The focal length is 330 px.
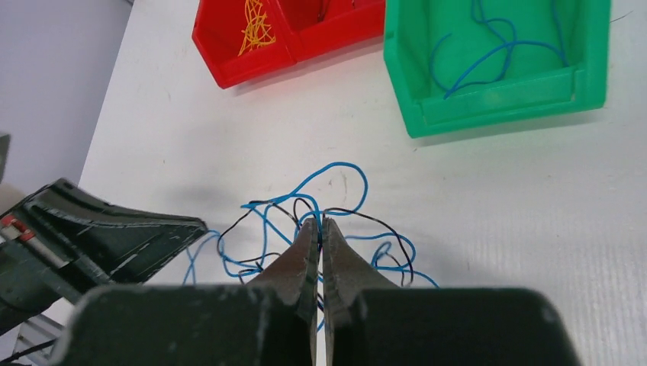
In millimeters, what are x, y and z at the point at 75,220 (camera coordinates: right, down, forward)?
(-177, 29, 234)

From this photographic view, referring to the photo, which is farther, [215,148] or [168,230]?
[215,148]

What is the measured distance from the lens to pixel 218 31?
0.409 metres

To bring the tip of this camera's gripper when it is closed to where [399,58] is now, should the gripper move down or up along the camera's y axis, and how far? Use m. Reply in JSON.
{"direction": "up", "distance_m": 0.102}

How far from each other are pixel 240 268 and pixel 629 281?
314mm

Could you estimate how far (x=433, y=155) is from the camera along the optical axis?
0.889 ft

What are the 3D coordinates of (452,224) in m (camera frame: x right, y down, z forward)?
(0.100, 0.033, 0.249)

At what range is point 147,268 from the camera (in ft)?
0.891

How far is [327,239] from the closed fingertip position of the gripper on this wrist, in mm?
36

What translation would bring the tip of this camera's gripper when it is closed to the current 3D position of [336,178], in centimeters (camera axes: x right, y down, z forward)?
(1.5, -2.1, 16.8)

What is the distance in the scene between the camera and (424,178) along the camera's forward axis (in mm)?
270

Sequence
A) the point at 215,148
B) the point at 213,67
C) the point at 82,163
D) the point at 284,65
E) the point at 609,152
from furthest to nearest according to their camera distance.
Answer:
the point at 82,163, the point at 215,148, the point at 213,67, the point at 284,65, the point at 609,152

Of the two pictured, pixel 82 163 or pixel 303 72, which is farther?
pixel 82 163

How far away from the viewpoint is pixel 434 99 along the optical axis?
9.14 inches

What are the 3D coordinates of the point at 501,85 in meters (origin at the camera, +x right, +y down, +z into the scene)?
(0.116, -0.061, 0.210)

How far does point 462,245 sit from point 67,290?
0.946 feet

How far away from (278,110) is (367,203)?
0.550 ft

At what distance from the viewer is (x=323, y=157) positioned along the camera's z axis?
33.2 centimetres

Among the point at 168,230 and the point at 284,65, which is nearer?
the point at 168,230

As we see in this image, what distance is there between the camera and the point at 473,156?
0.254 m

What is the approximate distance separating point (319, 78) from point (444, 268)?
237 mm

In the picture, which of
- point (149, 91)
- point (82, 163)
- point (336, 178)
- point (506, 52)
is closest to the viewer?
point (506, 52)

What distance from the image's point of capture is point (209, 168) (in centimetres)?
42.7

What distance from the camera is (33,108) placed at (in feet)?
2.121

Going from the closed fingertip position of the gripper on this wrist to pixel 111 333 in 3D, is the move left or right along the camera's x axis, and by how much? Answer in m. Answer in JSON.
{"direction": "left", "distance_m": 0.018}

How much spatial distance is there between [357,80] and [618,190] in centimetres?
22.9

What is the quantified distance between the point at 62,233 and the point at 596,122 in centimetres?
37.9
